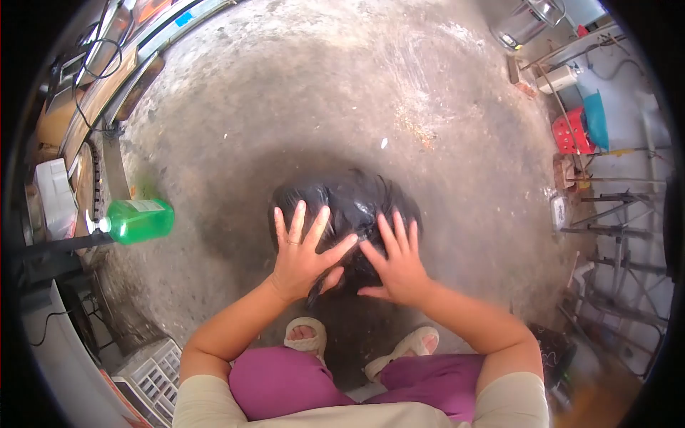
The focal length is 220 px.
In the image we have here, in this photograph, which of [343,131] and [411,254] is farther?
[343,131]

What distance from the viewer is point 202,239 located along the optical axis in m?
0.51

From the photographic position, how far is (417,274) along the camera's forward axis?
1.083ft

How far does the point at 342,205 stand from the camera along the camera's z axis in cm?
29.6

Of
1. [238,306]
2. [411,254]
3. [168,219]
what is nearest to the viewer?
[238,306]

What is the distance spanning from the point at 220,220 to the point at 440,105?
679mm

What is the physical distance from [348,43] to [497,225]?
2.343ft

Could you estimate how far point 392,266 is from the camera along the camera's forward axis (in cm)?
32.9

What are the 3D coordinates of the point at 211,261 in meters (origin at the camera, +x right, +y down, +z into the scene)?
(-0.367, 0.096, 0.518)

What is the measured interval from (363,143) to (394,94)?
0.17m

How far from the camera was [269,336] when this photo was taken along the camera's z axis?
1.807 ft

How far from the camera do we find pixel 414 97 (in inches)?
19.98

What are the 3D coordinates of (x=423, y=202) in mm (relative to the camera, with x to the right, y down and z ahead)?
(200, -61, 542)

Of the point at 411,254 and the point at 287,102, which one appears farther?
the point at 287,102

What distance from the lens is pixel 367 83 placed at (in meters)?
0.49

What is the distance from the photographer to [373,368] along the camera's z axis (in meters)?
0.56

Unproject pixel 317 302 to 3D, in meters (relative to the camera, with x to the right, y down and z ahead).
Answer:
(-0.073, 0.198, 0.547)

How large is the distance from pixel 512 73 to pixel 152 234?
4.459 feet

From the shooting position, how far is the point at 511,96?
51.2 cm

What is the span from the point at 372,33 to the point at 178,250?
34.49 inches

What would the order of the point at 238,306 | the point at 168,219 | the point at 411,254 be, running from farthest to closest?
the point at 168,219 > the point at 411,254 > the point at 238,306

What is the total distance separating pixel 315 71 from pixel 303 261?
0.50 meters

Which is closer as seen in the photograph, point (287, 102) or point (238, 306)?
point (238, 306)
